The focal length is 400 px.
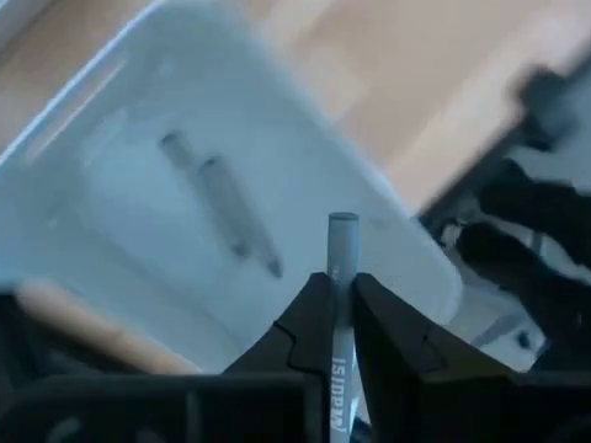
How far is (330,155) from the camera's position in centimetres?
25.0

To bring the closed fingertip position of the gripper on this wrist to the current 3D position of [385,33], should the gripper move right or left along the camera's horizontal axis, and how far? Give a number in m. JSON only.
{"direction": "right", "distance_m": 0.040}

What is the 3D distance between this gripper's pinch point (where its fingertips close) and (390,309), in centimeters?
2.8

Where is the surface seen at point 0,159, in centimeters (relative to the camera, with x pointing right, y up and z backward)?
(-14.0, 3.0, -19.2)

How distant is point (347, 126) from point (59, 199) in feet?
0.56

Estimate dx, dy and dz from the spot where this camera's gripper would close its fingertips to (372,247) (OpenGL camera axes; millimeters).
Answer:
(40, 2, -165)

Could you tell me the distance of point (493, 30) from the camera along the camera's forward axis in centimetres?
24.6

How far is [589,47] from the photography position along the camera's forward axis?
265 millimetres

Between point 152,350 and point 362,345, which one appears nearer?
point 362,345

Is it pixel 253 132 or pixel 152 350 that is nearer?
pixel 253 132

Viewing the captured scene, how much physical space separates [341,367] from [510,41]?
0.819 feet

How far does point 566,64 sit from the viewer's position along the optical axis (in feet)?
0.87

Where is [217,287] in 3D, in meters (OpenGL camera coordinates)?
(-0.051, -0.043, -0.261)

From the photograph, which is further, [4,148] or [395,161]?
[395,161]

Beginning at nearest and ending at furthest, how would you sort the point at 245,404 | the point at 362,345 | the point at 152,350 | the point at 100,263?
1. the point at 245,404
2. the point at 362,345
3. the point at 100,263
4. the point at 152,350

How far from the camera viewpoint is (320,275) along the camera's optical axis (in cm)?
10.6

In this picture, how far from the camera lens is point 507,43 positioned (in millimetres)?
251

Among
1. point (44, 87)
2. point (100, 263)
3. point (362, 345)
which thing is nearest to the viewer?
point (362, 345)

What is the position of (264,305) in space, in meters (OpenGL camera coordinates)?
(-0.021, -0.058, -0.274)

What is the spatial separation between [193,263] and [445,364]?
0.21m

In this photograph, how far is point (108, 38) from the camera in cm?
20.3

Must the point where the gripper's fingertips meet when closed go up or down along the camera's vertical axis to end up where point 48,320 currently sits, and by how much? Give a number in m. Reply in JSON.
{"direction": "down", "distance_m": 0.040}

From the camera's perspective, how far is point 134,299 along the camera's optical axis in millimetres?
248

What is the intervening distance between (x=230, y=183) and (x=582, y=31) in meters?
0.25

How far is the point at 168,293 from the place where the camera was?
255 mm

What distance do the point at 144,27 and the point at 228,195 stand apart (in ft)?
0.32

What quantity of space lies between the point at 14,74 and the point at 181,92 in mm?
79
